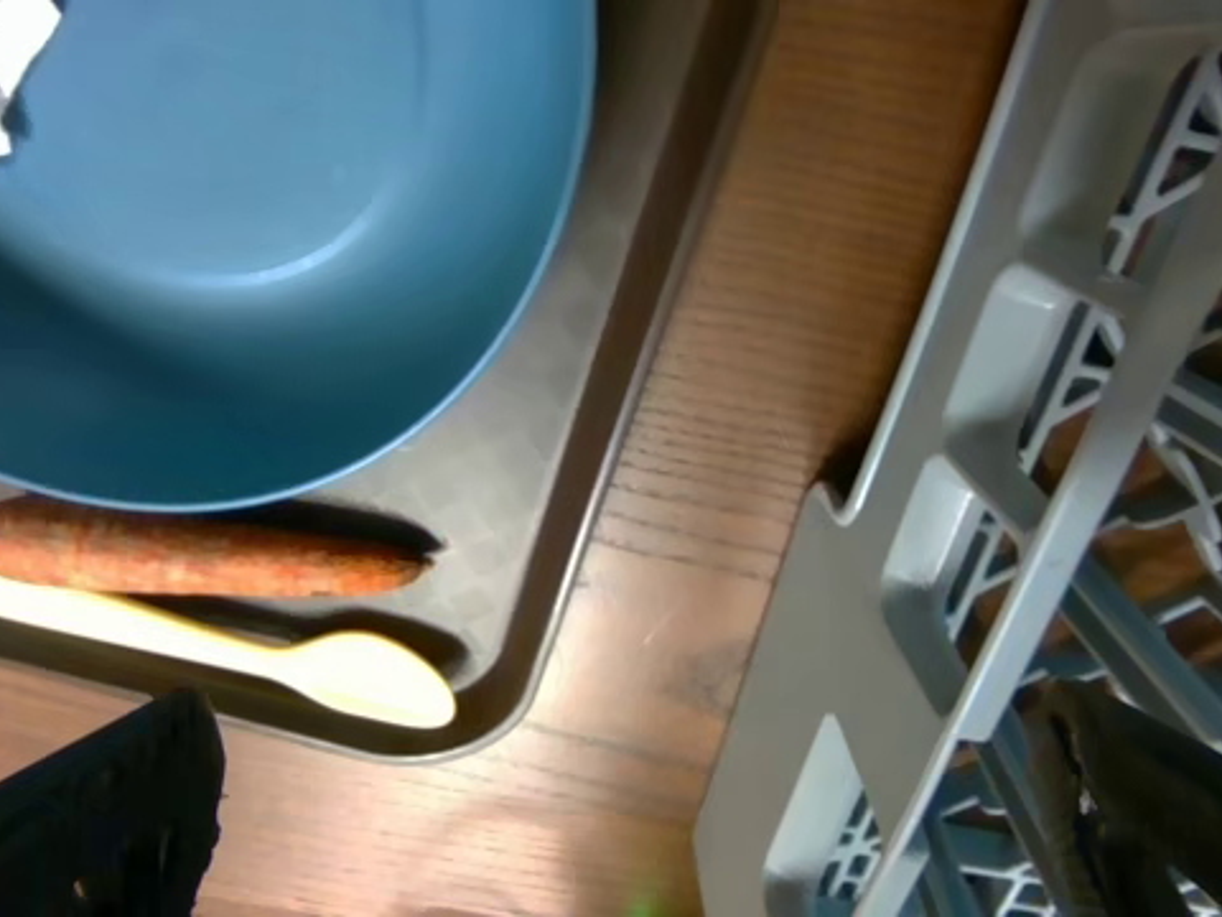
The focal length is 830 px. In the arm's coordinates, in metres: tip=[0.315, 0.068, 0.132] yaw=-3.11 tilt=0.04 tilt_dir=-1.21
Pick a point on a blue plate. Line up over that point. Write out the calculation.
Blue plate: at (161, 322)
Spot straight below the gripper: (618, 390)
Offset right in the picture ≈ -0.122 m
Offset up in the picture ≈ 0.018 m
Picture right, in the arm's axes = (cos(yaw), sin(yaw)) = (cos(-3.11), sin(-3.11)) = (-1.000, -0.032)
Picture up, in the arm's axes = (-sin(yaw), cos(yaw)) = (0.032, -1.000)
Move = offset right × picture right + offset up × picture up = -0.122 × (-1.000, -0.032) + 0.018 × (0.032, -1.000) = (0.123, -0.014) m
Goal = tip + move = (0.315, 0.068) + (0.123, -0.014) = (0.438, 0.054) m
Length of the move = √(0.123² + (-0.014)²) = 0.124 m
Lined up before moving (within 0.02 m)? 0.124 ≥ 0.02, so no
